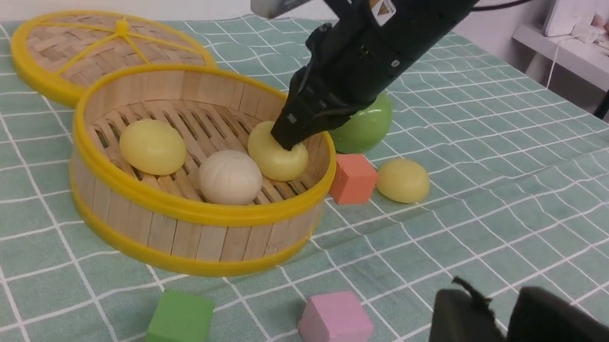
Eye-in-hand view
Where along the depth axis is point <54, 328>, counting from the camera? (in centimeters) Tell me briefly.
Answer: The distance between the lens and point <54, 328> is 35.2 centimeters.
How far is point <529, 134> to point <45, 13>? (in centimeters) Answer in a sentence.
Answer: Measured point to point, point <529, 134> and point <45, 13> are 66.3 centimeters apart.
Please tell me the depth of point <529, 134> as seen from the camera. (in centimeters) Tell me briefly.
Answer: The distance between the lens and point <529, 134> is 84.1 centimeters.
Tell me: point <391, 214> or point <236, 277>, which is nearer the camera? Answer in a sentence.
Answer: Between point <391, 214> and point <236, 277>, the one more in the foreground is point <236, 277>.
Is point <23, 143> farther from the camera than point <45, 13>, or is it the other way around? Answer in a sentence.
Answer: Measured from the camera, the farther of point <23, 143> and point <45, 13> is point <45, 13>.
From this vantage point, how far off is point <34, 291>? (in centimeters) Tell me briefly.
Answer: By my estimate, point <34, 291> is 37.1 centimeters from the camera.
